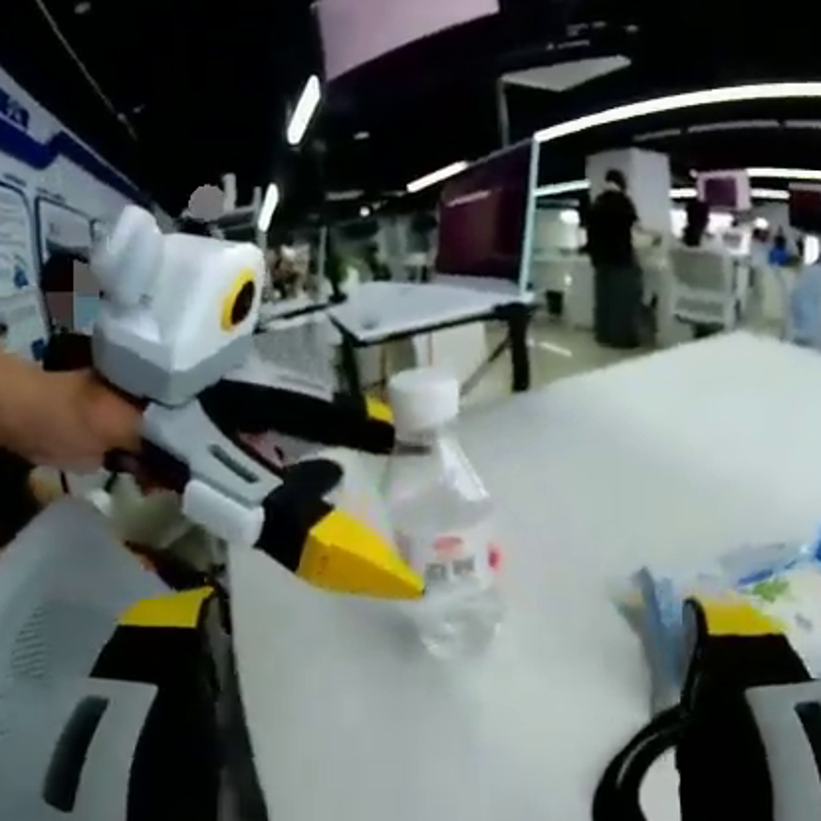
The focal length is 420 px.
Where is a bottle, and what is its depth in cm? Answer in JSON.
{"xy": [433, 488], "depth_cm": 18.5}
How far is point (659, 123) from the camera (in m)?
3.867
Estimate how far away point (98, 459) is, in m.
0.159
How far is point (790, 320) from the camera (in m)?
1.676
